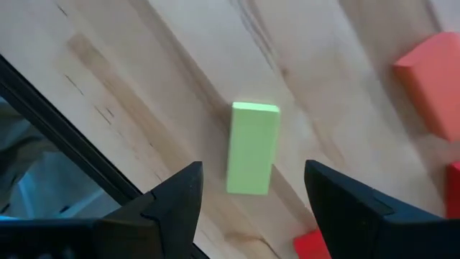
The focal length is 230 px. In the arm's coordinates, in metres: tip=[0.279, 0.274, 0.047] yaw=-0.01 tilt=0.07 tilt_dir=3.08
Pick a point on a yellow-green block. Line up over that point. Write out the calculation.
Yellow-green block: pixel (251, 147)
Going straight down, the gripper lands at: (256, 135)
Gap right in the picture ≈ -0.003 m
Gap up in the picture ≈ -0.008 m
Picture right, in the arm's axes = (cos(yaw), sin(yaw)) = (cos(-0.01), sin(-0.01)) = (1.000, -0.010)
Picture up, in the arm's axes = (-sin(yaw), cos(yaw)) = (0.010, 1.000)
Move = gap right · picture right + gap up · picture up = -0.003 · (1.000, -0.010) + (-0.008) · (0.010, 1.000) = (-0.003, -0.008) m
New position = tip + move = (0.279, 0.274) + (-0.003, -0.008) = (0.276, 0.266) m
Length of the move = √((-0.003)² + (-0.008)²) = 0.009 m
Lined up before the move (within 0.02 m)? 0.009 < 0.02, so yes
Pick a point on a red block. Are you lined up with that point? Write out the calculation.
Red block: pixel (309, 244)
Going straight down, the gripper lands at: (256, 135)
Gap right in the picture ≈ 0.046 m
Gap up in the picture ≈ -0.097 m
Picture right, in the arm's axes = (cos(yaw), sin(yaw)) = (cos(-0.01), sin(-0.01)) = (1.000, -0.010)
Picture up, in the arm's axes = (-sin(yaw), cos(yaw)) = (0.010, 1.000)
Move = gap right · picture right + gap up · picture up = 0.046 · (1.000, -0.010) + (-0.097) · (0.010, 1.000) = (0.045, -0.097) m
New position = tip + move = (0.279, 0.274) + (0.045, -0.097) = (0.324, 0.177) m
Length of the move = √(0.045² + (-0.097)²) = 0.107 m
Lined up (within 0.02 m)? 0.107 ≥ 0.02, so no
